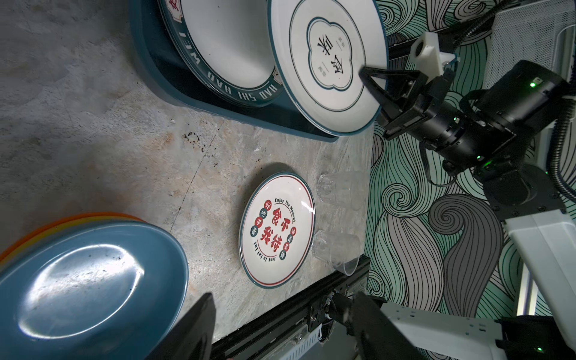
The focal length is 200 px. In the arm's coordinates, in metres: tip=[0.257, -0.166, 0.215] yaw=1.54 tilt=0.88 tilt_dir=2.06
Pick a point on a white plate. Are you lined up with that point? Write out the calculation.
White plate: pixel (279, 218)
Going straight down, the gripper lands at: (182, 241)
Offset right in the picture ≈ 0.207 m
Offset up in the picture ≈ -0.028 m (as if seen from straight overhead; perspective puts the point's pixel above the landing spot)
Picture right, in the arm's axes = (cos(yaw), sin(yaw)) = (cos(1.54), sin(1.54)) = (0.031, 1.000)
Picture up, in the arm's axes = (-sin(yaw), cos(yaw)) = (-1.000, 0.031)
Move = offset right * picture right + offset up * picture up = 0.207 * (0.031, 1.000) + (-0.028) * (-1.000, 0.031) = (0.034, 0.206) m
Target = tip + move = (0.257, -0.166) + (0.034, 0.206) = (0.291, 0.040) m
Length of the move = sqrt(0.034^2 + 0.206^2) = 0.209 m
Lined up (within 0.02 m)? 0.209 >= 0.02, so no
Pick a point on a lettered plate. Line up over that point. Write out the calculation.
Lettered plate: pixel (217, 30)
Going straight down, the gripper lands at: (182, 241)
Offset right in the picture ≈ 0.067 m
Offset up in the picture ≈ 0.215 m
Picture right, in the arm's axes = (cos(yaw), sin(yaw)) = (cos(1.54), sin(1.54)) = (0.031, 1.000)
Picture up, in the arm's axes = (-sin(yaw), cos(yaw)) = (-1.000, 0.031)
Move = offset right * picture right + offset up * picture up = 0.067 * (0.031, 1.000) + 0.215 * (-1.000, 0.031) = (-0.213, 0.074) m
Target = tip + move = (0.257, -0.166) + (-0.213, 0.074) = (0.044, -0.092) m
Length of the move = sqrt((-0.213)^2 + 0.074^2) = 0.225 m
Lined up to begin with (within 0.02 m)? 0.225 >= 0.02, so no
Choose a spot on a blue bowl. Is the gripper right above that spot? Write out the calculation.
Blue bowl: pixel (93, 293)
Going straight down, the gripper lands at: (182, 241)
Offset right in the picture ≈ -0.056 m
Offset up in the picture ≈ -0.033 m
Picture right, in the arm's axes = (cos(yaw), sin(yaw)) = (cos(1.54), sin(1.54)) = (0.031, 1.000)
Picture up, in the arm's axes = (-sin(yaw), cos(yaw)) = (-1.000, 0.031)
Move = offset right * picture right + offset up * picture up = -0.056 * (0.031, 1.000) + (-0.033) * (-1.000, 0.031) = (0.031, -0.057) m
Target = tip + move = (0.257, -0.166) + (0.031, -0.057) = (0.288, -0.223) m
Length of the move = sqrt(0.031^2 + (-0.057)^2) = 0.065 m
Lined up (within 0.02 m)? 0.065 >= 0.02, so no
